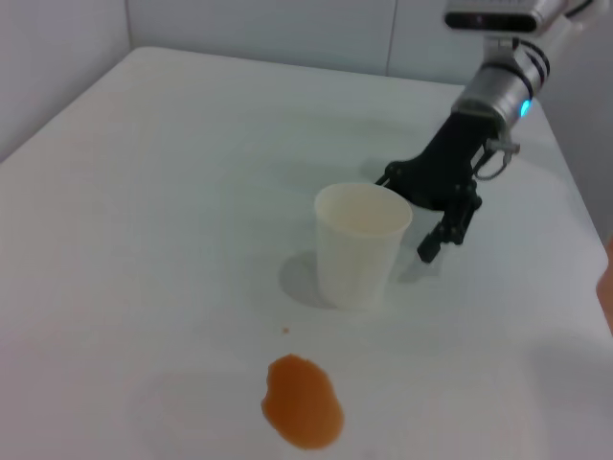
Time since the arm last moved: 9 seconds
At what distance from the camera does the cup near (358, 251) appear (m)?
0.412 metres

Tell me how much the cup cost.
Can't tell its price from the photo.

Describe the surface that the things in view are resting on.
They are resting on a smooth, plain white surface.

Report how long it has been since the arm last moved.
It has been 9 seconds since the arm last moved.

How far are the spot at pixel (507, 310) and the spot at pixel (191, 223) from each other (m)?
0.280 metres

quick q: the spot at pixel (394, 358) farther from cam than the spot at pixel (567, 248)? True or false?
false

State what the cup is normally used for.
It is normally used for holding drinks.

